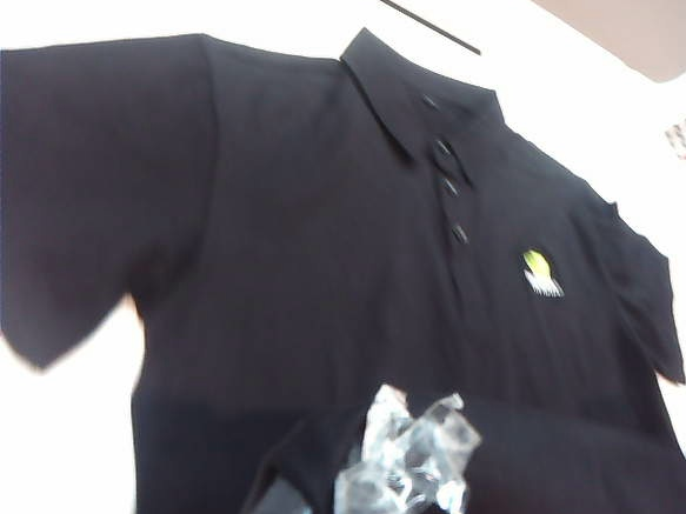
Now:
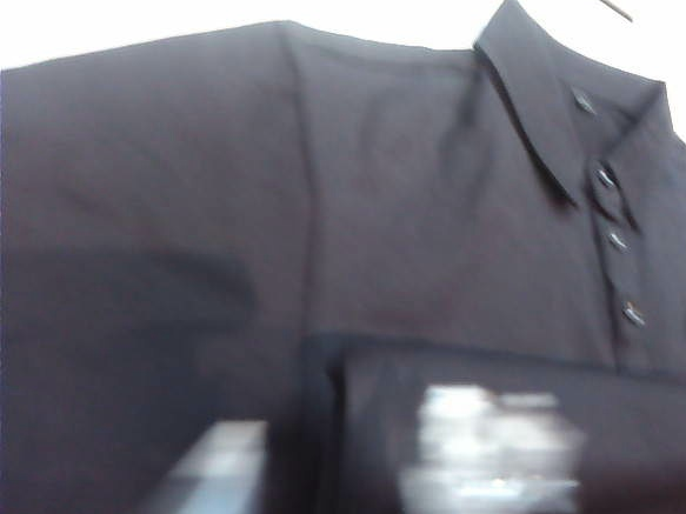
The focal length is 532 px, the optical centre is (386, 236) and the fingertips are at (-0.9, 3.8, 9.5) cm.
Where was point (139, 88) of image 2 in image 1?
[101, 70]
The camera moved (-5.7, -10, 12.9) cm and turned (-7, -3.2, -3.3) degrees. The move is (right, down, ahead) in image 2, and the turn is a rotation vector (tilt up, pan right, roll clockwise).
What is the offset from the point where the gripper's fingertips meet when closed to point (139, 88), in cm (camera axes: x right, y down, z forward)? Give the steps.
Match in image 1: (101, 70)
Lens distortion: small
Corrected for the turn = (101, 70) rotated by (7, 3.2, 3.3) degrees = (137, -15)
Disparity in y = -15 - 88 = -103 px
Pixels from centre = -15 - 236 = -251 px
Depth = (focal length * move down - pixels from centre * move ahead) / disparity = (532 * (-10) - (-251) * 12.9) / (-103) = (-5320 - (-3237.9)) / (-103) = -2082.1 / (-103) = 20.2 cm
Right of the camera = (x - centre x) * depth / focal length = (139 - 386) * 20.2 / 532 = -9.4 cm
Down from the camera = (y - centre y) * depth / focal length = (88 - 236) * 20.2 / 532 = -5.6 cm
Offset = (right, down, depth) - fingertips = (-9.4, -5.6, 20.2) - (-0.9, 3.8, 9.5) = (-8.5, -9.4, 10.7) cm
Is that point where the fingertips would close? no
